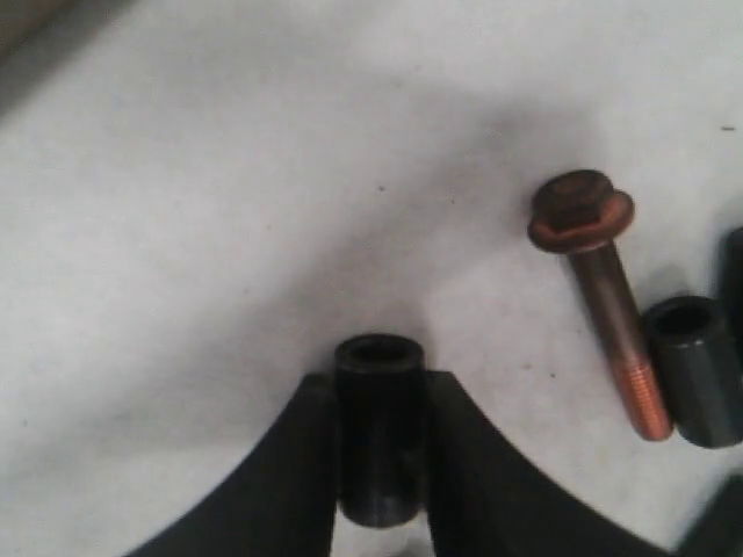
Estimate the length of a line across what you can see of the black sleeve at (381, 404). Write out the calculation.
Real span ≈ 3.7 cm
Edges: (378, 333), (387, 526)
Span in pixels = √((387 − 378)² + (526 − 333)²) = 193 px
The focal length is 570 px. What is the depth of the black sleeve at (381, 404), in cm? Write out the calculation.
Depth = focal length × real span ÷ span in pixels = 570 × 3.7 ÷ 193 = 10.9 cm
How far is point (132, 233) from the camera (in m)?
0.106
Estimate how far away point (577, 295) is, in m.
0.143
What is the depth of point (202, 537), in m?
0.064
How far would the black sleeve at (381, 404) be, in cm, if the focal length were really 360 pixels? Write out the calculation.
Depth = focal length × real span ÷ span in pixels = 360 × 3.7 ÷ 193 = 6.9 cm
